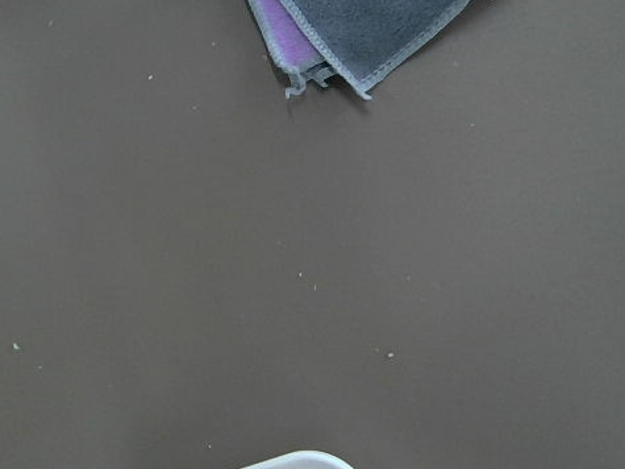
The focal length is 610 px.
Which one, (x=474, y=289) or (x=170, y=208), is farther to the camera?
(x=170, y=208)

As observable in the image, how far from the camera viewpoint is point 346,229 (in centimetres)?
31.6

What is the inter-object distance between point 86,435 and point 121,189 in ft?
0.454

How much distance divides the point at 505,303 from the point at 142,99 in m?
0.223

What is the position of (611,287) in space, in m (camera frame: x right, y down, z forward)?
(0.142, 0.025, 0.291)

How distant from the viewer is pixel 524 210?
0.981 ft

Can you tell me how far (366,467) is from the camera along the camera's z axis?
12.31 inches

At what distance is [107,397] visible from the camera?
0.341 m

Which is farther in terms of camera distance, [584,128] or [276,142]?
[276,142]

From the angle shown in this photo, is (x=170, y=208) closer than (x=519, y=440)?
No

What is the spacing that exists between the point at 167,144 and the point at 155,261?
6.5 cm

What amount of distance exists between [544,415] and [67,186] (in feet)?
0.920

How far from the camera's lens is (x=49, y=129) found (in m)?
0.350

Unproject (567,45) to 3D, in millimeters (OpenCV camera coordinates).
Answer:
(125, -93, 295)

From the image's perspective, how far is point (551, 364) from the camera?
0.970ft

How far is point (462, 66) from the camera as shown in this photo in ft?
1.002

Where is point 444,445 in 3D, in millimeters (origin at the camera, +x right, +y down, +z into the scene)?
(65, 104, 305)

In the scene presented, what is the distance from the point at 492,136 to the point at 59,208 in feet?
0.793

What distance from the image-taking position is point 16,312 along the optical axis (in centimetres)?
35.2

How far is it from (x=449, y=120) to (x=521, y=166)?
0.042m

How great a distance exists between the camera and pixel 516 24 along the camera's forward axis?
0.985 feet
